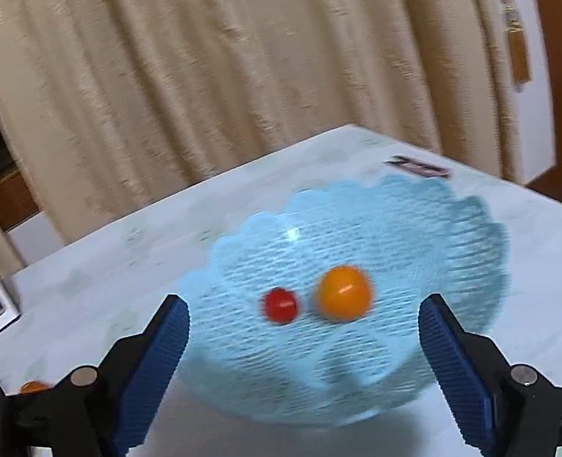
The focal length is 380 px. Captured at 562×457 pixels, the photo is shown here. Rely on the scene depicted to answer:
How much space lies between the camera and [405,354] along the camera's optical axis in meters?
0.21

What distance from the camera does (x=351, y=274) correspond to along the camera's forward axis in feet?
0.82

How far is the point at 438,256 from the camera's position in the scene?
9.61 inches

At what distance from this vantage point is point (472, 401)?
0.07 metres

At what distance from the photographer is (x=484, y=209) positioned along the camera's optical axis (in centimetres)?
20.6

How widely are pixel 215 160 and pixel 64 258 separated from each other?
14.50 inches

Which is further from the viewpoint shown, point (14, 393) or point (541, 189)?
point (541, 189)

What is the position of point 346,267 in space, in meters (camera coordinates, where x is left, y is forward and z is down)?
(-0.044, 0.254, 0.027)

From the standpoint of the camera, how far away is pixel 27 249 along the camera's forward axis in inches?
31.07

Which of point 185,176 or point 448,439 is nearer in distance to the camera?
point 448,439

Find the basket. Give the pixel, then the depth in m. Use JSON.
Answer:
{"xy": [426, 231], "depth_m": 0.259}

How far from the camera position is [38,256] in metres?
0.81

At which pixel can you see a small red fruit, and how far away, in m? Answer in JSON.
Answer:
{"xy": [281, 304], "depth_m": 0.264}

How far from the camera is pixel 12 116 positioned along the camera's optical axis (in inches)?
22.96

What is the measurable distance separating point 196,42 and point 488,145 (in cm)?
77.0

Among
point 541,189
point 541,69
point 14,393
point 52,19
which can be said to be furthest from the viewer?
point 541,189

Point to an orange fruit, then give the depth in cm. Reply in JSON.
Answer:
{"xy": [343, 294], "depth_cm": 24.1}

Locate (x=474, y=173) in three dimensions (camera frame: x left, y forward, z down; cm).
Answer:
(-19.9, 34.8, -5.5)

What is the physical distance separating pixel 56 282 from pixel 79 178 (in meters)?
0.31

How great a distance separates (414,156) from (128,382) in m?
0.42
